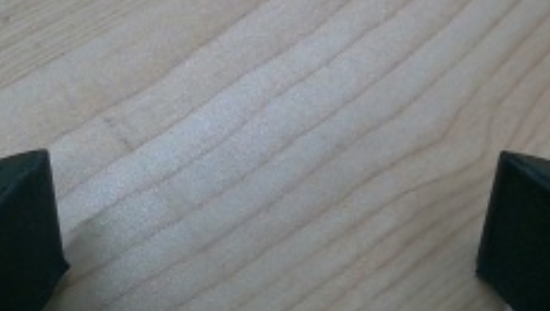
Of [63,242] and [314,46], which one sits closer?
[63,242]

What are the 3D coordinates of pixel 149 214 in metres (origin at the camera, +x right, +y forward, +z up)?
(-0.026, 0.104, -0.012)

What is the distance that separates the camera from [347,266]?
10.2cm

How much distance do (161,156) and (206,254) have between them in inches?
0.95

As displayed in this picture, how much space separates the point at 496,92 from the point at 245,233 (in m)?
0.068

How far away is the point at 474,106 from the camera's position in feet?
0.401

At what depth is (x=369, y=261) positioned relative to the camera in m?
0.103

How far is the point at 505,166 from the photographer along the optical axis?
0.089 meters

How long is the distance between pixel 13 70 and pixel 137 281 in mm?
59

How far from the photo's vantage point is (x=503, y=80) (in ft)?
0.415

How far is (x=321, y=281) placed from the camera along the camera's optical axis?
10.0 cm

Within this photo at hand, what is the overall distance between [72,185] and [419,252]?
0.237 ft

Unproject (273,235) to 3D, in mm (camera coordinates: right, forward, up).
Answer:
(0, 104, -16)

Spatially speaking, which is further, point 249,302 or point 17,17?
point 17,17

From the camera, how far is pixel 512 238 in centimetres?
8.8

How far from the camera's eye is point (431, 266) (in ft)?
0.339

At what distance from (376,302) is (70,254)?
0.060 m

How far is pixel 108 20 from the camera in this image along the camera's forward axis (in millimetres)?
126

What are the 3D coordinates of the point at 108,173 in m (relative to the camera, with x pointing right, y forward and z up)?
(-0.035, 0.107, -0.004)

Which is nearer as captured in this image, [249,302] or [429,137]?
[249,302]
